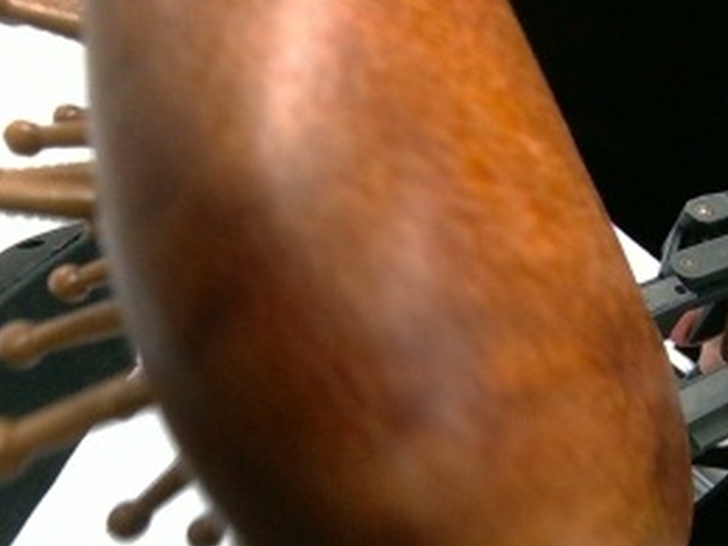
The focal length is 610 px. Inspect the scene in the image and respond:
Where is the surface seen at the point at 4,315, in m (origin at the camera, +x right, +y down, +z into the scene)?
(-0.039, 0.005, 0.068)

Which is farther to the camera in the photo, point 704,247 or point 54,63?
point 54,63

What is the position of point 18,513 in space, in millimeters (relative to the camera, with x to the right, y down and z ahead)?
(-39, 28, 69)

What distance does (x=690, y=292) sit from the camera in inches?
6.20

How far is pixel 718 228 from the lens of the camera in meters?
0.172

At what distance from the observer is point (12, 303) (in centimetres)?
6.9

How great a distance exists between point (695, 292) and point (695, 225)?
25mm

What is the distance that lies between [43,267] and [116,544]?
0.150 meters

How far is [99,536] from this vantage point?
0.190 metres

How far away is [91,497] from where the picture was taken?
195 millimetres

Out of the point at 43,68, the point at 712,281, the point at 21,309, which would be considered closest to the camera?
the point at 21,309

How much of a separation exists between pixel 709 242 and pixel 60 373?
0.166 metres

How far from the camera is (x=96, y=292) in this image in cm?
8.2

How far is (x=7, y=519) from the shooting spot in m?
0.068

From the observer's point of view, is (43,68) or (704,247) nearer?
(704,247)

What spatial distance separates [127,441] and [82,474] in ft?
0.058

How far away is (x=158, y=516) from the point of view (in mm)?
202
